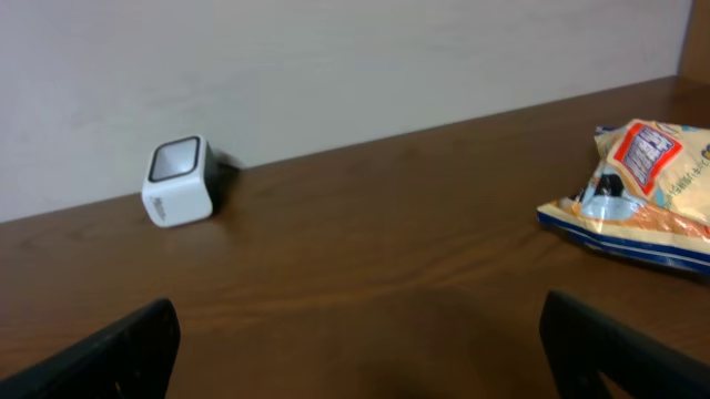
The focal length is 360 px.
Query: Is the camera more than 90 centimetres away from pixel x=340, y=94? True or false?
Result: False.
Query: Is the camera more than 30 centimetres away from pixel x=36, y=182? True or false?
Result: True.
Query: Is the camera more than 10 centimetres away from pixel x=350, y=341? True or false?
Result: True.
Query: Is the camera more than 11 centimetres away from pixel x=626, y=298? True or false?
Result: True.
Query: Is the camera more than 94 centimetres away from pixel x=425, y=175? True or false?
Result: False.
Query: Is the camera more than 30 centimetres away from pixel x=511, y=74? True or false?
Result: True.
